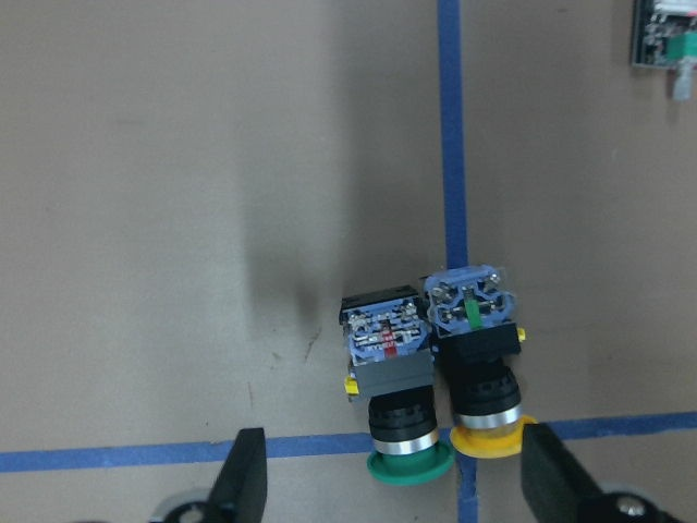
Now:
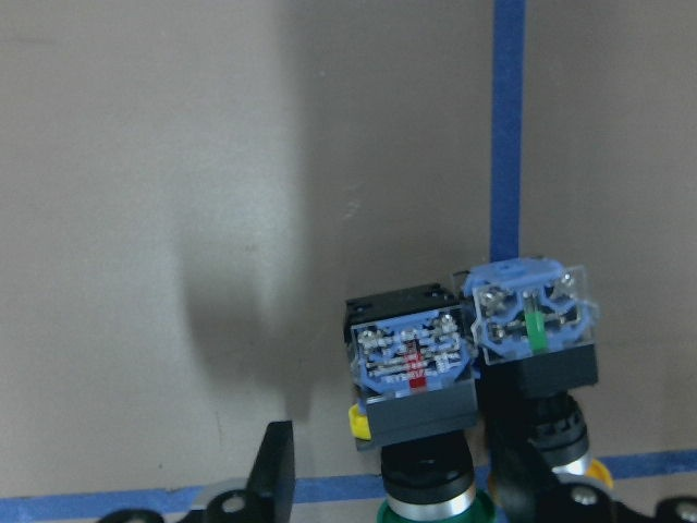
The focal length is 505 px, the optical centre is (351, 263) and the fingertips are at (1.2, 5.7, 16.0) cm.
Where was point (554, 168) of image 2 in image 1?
[489, 201]
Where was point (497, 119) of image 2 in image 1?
[446, 167]
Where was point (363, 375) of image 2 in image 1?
[351, 345]
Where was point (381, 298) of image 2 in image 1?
[367, 294]
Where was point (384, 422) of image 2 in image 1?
[367, 379]
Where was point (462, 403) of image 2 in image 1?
[422, 366]
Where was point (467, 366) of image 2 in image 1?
[425, 339]
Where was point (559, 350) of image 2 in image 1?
[490, 327]
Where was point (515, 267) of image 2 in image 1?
[462, 271]
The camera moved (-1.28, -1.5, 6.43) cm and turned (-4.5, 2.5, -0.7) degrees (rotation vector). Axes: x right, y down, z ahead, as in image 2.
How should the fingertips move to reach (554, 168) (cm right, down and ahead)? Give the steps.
In image 1: (489, 201)
Lens distortion: small
With the camera's turn undone = (489, 201) rotated by (4.5, -2.5, 0.7) degrees = (468, 163)
Shift in x = 468 - 554 = -86 px
Pixels from centre = 468 - 351 = 117 px
Depth = (focal length * move right - pixels from centre * move ahead) / shift = (505 * (-1.28) - 117 * 6.43) / (-86) = (-646.4 - 752.31) / (-86) = -1398.71 / (-86) = 16.3 cm
Right of the camera = (x - centre x) * depth / focal length = (554 - 351) * 16.3 / 505 = 6.6 cm
Down from the camera = (y - centre y) * depth / focal length = (168 - 263) * 16.3 / 505 = -3.1 cm
Offset = (right, down, depth) - fingertips = (6.6, -3.1, 16.3) - (1.2, 5.7, 16.0) = (5.4, -8.8, 0.3) cm
Between the fingers? no
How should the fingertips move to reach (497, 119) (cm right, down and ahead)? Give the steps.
In image 1: (446, 167)
Lens distortion: small
With the camera's turn undone = (446, 167) rotated by (4.5, -2.5, 0.7) degrees = (426, 127)
Shift in x = 426 - 497 = -71 px
Pixels from centre = 426 - 351 = 75 px
Depth = (focal length * move right - pixels from centre * move ahead) / shift = (505 * (-1.28) - 75 * 6.43) / (-71) = (-646.4 - 482.25) / (-71) = -1128.65 / (-71) = 15.9 cm
Right of the camera = (x - centre x) * depth / focal length = (497 - 351) * 15.9 / 505 = 4.6 cm
Down from the camera = (y - centre y) * depth / focal length = (119 - 263) * 15.9 / 505 = -4.5 cm
Offset = (right, down, depth) - fingertips = (4.6, -4.5, 15.9) - (1.2, 5.7, 16.0) = (3.4, -10.2, -0.1) cm
Between the fingers? no
